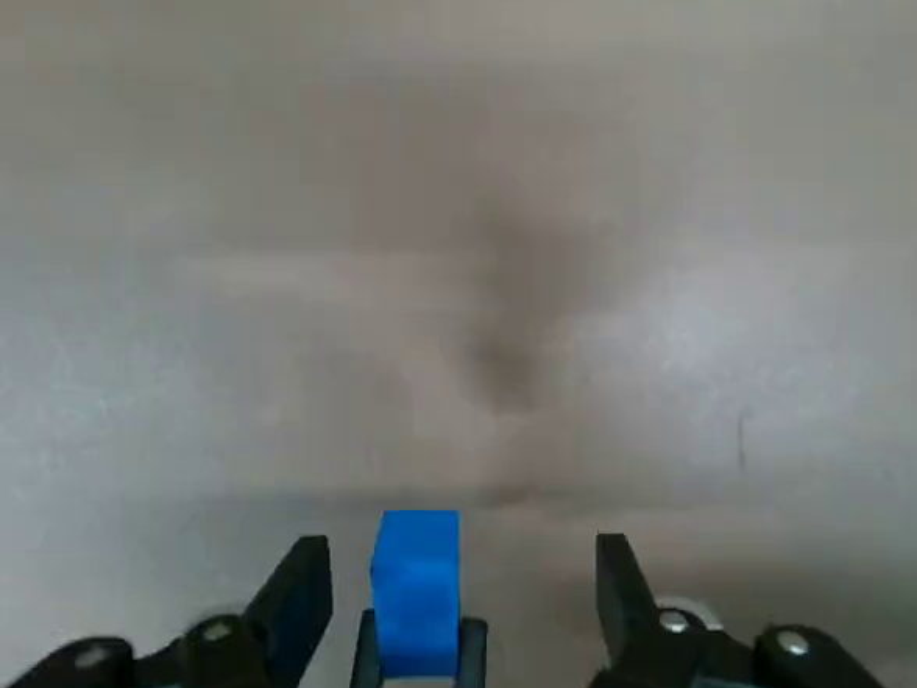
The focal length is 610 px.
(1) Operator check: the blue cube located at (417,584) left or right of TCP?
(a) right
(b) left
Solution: b
